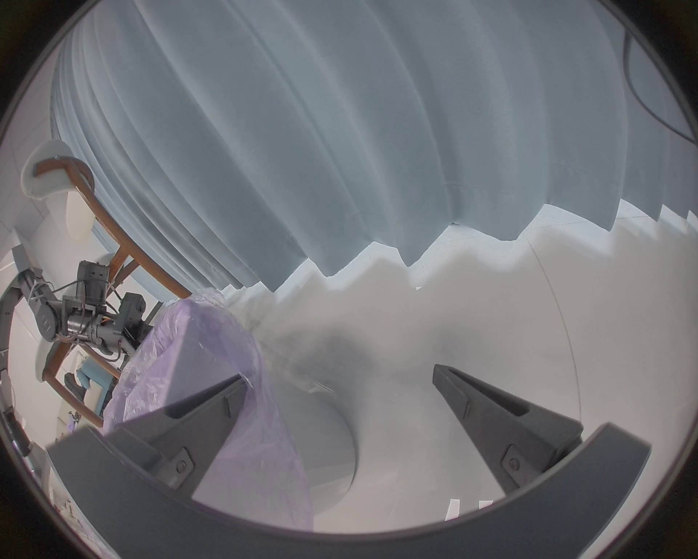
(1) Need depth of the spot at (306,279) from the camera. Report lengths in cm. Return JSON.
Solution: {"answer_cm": 51.5}
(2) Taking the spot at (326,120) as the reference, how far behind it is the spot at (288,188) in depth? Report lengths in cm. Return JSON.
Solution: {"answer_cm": 6.4}
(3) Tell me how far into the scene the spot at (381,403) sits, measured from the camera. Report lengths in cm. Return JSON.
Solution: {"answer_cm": 22.4}
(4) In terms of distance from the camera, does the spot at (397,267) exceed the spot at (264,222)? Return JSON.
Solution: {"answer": false}
